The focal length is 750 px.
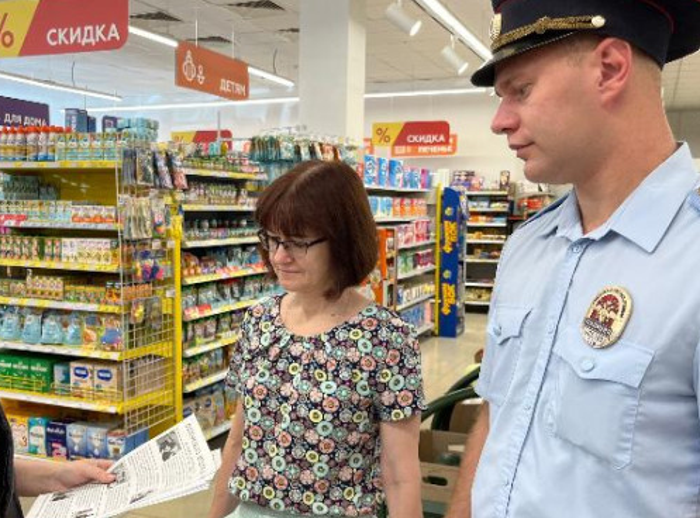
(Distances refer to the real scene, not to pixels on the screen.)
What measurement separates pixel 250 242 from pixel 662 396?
535 centimetres

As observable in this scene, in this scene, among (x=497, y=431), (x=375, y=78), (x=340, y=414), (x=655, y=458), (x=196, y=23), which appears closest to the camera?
(x=655, y=458)

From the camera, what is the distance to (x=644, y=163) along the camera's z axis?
119 centimetres

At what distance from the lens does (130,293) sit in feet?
15.5

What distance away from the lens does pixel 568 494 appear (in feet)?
3.67

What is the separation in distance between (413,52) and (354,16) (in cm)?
467

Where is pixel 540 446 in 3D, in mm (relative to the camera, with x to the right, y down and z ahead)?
(292, 291, 1173)

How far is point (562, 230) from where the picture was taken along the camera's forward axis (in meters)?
1.32

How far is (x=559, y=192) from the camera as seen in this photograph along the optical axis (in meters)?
16.0

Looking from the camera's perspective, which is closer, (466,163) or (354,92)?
(354,92)

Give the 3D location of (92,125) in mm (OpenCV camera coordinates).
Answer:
(-1804, -931, 5217)

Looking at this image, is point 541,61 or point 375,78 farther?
point 375,78

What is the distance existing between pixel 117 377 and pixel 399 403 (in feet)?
11.6

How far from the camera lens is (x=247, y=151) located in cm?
649

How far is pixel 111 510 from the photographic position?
1.24 meters

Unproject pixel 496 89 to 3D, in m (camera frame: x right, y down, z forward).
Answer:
(0.24, -0.27, 1.27)

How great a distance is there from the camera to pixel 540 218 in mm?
1501

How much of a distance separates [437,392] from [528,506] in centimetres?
655

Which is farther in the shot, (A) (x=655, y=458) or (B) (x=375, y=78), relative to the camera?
(B) (x=375, y=78)

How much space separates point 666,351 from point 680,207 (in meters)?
0.22

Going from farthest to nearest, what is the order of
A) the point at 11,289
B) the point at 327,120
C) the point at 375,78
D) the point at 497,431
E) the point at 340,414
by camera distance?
1. the point at 375,78
2. the point at 327,120
3. the point at 11,289
4. the point at 340,414
5. the point at 497,431

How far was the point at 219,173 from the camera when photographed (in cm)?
560

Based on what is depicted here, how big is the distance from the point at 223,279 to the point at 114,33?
7.42 feet
